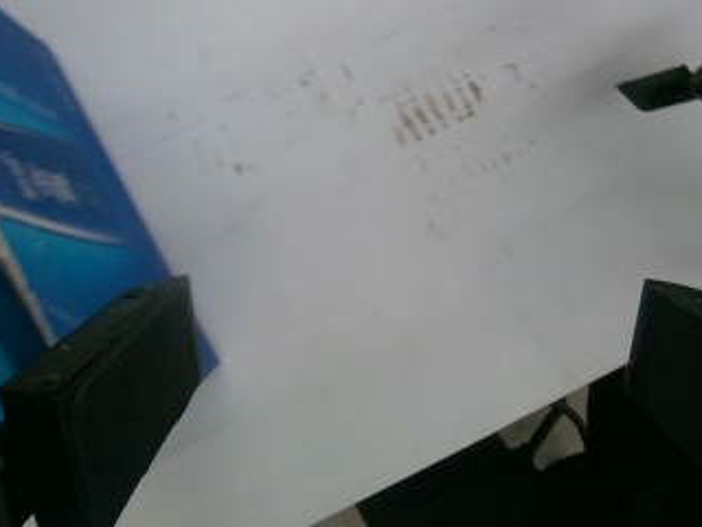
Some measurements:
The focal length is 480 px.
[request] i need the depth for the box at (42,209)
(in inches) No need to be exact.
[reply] Around 8 in
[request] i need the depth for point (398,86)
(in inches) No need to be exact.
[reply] Around 14 in
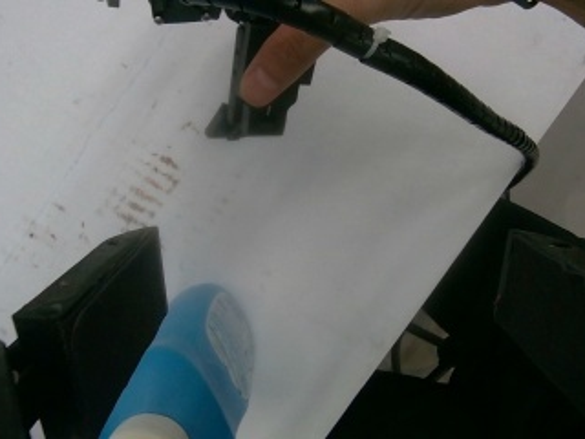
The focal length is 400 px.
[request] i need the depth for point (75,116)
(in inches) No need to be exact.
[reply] Around 12 in
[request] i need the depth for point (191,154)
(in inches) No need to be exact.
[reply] Around 13 in
